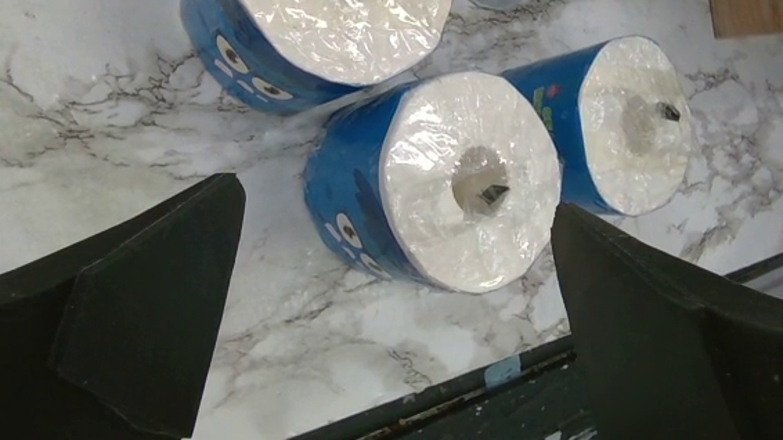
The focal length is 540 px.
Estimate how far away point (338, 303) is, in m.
0.33
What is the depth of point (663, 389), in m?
0.08
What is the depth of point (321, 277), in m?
0.33
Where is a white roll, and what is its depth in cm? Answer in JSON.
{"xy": [635, 115], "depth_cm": 33.0}
